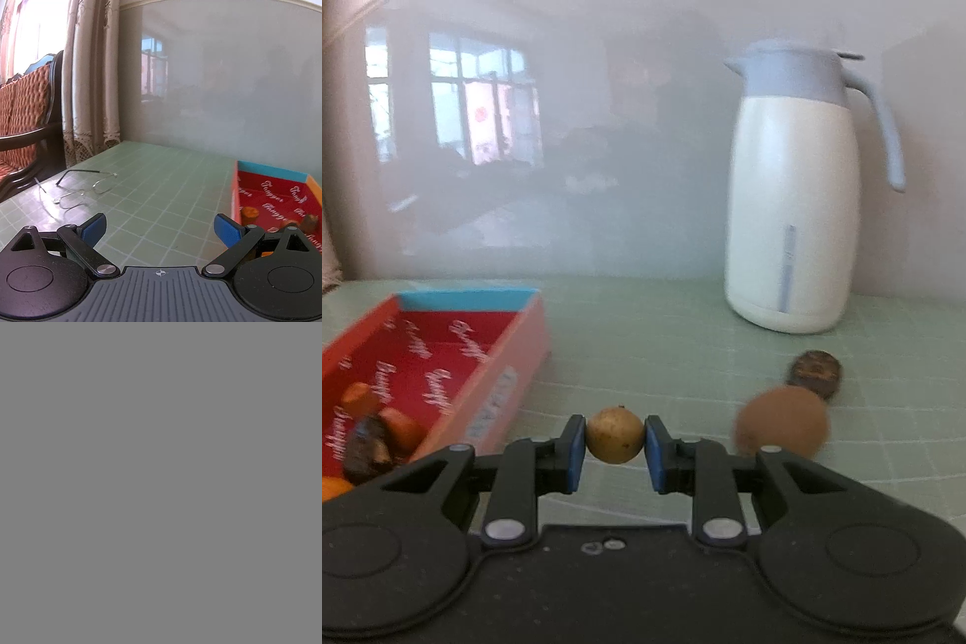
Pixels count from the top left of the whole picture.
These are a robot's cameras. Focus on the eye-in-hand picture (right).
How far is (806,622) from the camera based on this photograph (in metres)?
0.034

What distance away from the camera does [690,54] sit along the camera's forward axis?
331 millimetres

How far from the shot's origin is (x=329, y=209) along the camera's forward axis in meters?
0.515

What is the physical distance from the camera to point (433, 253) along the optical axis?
1.721 ft

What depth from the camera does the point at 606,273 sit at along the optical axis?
1.570 feet

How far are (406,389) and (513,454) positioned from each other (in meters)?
0.251

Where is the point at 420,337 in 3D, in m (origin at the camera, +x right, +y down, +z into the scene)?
(-0.228, 0.015, 0.328)

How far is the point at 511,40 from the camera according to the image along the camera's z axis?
1.150 feet

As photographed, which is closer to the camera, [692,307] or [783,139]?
[783,139]

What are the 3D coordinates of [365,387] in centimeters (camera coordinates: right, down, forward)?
(-22.3, 5.0, 23.1)

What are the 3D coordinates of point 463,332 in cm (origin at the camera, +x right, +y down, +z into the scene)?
(-17.0, 0.8, 32.1)

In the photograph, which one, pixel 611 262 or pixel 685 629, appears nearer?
pixel 685 629

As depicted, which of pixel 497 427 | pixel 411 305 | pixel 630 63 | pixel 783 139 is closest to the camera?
pixel 497 427

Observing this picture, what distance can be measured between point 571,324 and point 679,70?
30.8cm

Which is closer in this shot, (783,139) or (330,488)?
(330,488)

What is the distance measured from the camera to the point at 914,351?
286 mm

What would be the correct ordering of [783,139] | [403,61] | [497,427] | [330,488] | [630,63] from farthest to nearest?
[403,61]
[630,63]
[783,139]
[497,427]
[330,488]

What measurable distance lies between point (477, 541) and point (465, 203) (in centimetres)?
52.7

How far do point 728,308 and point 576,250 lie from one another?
8.50 inches

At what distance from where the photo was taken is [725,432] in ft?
0.744

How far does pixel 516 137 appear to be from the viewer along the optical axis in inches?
16.36

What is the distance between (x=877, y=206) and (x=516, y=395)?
0.428 metres

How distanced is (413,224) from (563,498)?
532 millimetres
